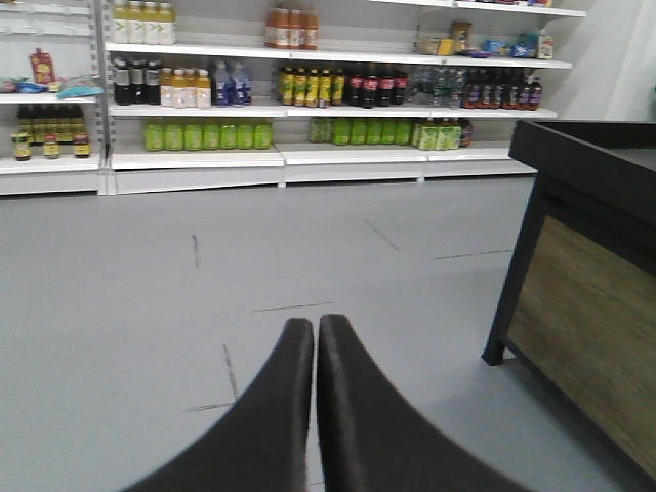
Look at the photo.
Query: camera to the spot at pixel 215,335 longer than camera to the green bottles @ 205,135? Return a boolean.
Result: False
